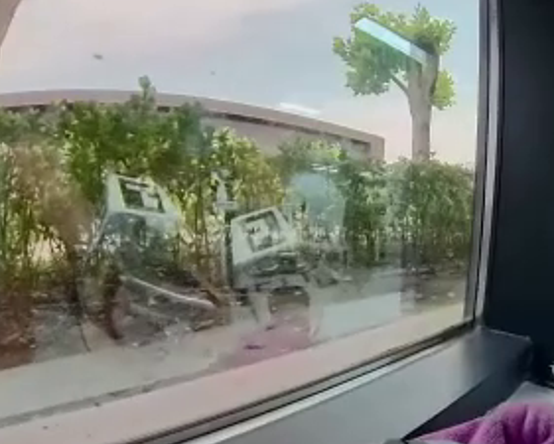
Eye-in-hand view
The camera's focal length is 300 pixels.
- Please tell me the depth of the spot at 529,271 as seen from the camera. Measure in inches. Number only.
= 9.1
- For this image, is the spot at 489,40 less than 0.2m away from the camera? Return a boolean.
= False
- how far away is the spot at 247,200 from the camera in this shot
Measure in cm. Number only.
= 20.3
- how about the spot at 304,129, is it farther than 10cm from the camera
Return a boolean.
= True
